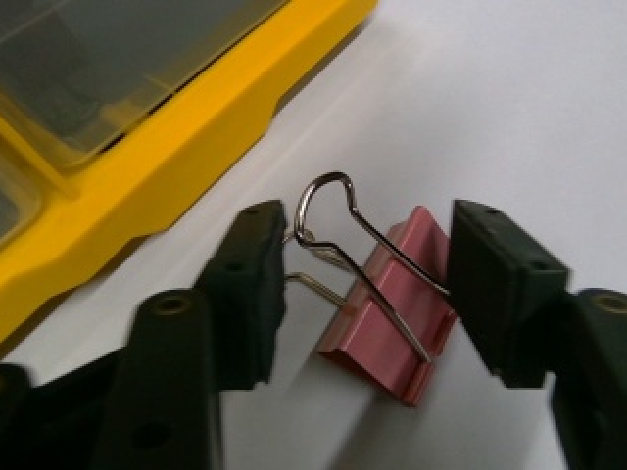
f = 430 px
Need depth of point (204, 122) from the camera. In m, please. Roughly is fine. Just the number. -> 0.12
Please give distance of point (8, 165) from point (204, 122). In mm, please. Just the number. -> 47
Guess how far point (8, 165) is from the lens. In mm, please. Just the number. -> 98
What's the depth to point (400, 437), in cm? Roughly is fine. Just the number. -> 10
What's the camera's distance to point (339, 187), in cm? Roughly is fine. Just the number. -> 14
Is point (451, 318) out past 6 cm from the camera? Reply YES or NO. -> YES
